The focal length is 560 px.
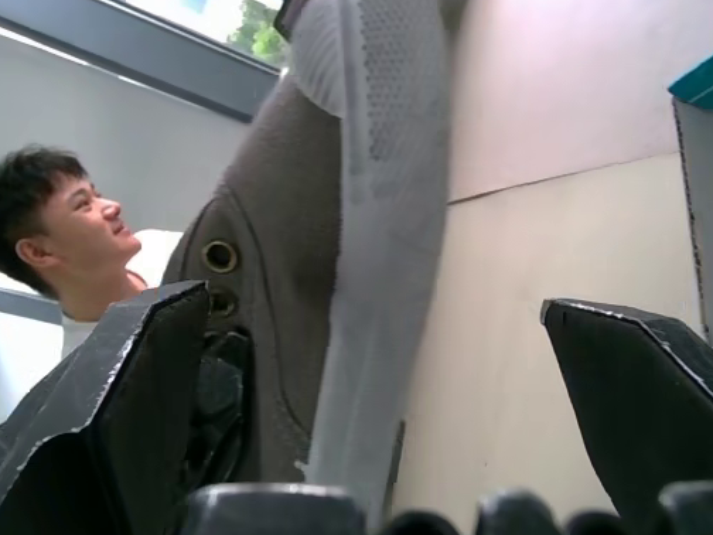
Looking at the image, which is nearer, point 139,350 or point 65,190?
point 139,350

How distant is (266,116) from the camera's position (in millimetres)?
128

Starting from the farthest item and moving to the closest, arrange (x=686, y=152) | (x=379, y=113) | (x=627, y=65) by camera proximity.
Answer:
(x=627, y=65) → (x=686, y=152) → (x=379, y=113)

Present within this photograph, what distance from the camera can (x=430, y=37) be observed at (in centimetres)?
10.9

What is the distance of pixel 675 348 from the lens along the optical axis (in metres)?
0.072

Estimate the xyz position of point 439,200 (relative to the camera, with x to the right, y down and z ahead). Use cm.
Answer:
(1.6, -1.3, 11.0)

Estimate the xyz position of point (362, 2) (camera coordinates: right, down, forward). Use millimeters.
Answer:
(1, -50, 107)

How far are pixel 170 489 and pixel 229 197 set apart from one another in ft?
0.237

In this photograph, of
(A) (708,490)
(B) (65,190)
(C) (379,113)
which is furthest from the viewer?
(B) (65,190)

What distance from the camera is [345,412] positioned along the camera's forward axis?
118mm

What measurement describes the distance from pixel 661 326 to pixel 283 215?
0.076 metres

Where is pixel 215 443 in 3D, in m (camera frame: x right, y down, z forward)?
(-0.035, 0.044, 0.137)

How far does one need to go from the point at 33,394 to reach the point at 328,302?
0.069m

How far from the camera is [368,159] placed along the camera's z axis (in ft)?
0.346

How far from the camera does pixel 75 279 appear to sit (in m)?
0.836

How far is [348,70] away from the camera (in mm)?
107

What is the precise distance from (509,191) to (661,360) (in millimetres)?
304

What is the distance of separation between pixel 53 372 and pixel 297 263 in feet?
0.213

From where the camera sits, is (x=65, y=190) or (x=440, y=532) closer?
(x=440, y=532)

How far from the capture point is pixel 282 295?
0.416 feet

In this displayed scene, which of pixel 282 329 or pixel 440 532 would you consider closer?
pixel 440 532

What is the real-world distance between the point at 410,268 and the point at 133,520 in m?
0.067

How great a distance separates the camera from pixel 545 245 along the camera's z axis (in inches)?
12.35
